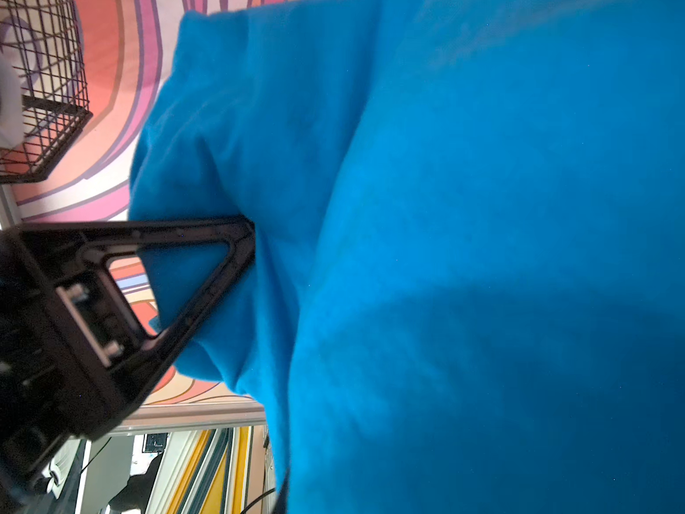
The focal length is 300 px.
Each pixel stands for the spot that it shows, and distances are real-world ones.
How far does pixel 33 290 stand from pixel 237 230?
0.07 metres

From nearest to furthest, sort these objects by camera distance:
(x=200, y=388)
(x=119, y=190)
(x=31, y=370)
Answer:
1. (x=31, y=370)
2. (x=119, y=190)
3. (x=200, y=388)

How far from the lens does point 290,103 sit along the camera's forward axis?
0.327ft

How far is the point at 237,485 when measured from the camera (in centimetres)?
80.9

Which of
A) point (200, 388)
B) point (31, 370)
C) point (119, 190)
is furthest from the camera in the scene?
point (200, 388)

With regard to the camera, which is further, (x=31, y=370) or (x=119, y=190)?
(x=119, y=190)

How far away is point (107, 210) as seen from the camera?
12.87 inches

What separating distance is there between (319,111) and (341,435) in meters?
0.09

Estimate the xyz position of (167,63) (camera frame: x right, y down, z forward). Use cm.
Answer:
(-16.3, -16.9, 27.2)

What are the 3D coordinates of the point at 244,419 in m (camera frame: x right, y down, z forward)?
(-0.188, 0.290, 0.562)

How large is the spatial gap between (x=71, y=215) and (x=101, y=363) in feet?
1.03

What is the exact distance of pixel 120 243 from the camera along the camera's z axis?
4.49 inches

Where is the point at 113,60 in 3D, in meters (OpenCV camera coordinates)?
(-0.205, -0.165, 0.260)

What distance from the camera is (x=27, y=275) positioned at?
0.308 ft

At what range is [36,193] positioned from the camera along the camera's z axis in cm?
29.9

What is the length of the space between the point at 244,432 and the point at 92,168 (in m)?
0.80

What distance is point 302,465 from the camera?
0.240 ft

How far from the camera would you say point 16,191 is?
0.968 feet

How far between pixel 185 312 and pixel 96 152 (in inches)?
10.87

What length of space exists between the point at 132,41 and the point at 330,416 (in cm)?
33.7

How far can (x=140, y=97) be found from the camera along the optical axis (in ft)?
0.92
